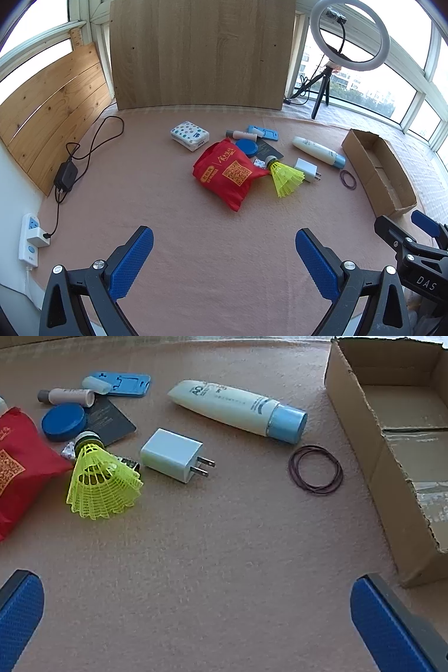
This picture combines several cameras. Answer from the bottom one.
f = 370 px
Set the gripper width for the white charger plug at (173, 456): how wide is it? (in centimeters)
4.0 cm.
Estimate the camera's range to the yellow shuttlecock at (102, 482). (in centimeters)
28.7 cm.
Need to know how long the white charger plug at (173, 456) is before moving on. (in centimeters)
6.2 cm.
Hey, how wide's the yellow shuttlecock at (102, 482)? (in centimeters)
5.8 cm.
